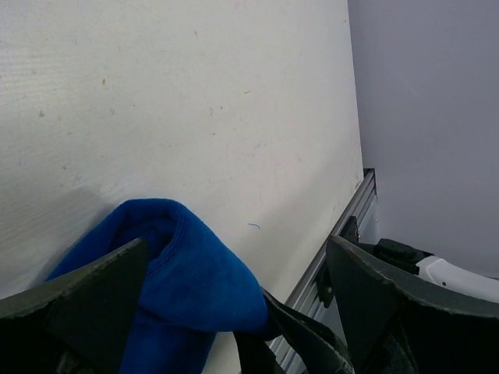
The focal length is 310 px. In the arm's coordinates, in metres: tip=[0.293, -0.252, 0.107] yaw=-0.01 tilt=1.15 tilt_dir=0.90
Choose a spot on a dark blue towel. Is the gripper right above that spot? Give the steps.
Dark blue towel: pixel (175, 261)
Spot straight below the gripper: (143, 225)
Error right in the image ≈ -0.001 m
Error up in the image ≈ -0.018 m
Image right, in the arm's axes = (cos(yaw), sin(yaw)) = (cos(-0.01), sin(-0.01)) = (1.000, -0.010)
Image up, in the arm's axes = (-sin(yaw), cos(yaw)) = (0.010, 1.000)
Move = error right × image right + error up × image up = -0.001 × (1.000, -0.010) + (-0.018) × (0.010, 1.000) = (-0.001, -0.018) m
Goal = tip + move = (0.293, -0.252) + (-0.001, -0.018) = (0.292, -0.270) m
Distance to move = √((-0.001)² + (-0.018)²) = 0.018 m
Lined up (within 0.02 m)? 0.018 < 0.02, so yes
